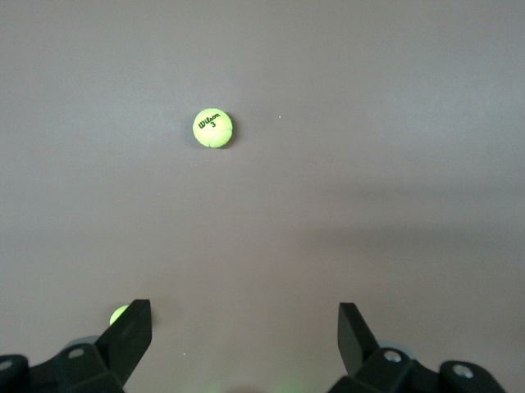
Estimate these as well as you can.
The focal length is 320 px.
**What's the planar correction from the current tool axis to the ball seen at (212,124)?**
The alignment correction needed for the ball seen at (212,124) in the tool frame is 80 millimetres to the left and 156 millimetres up.

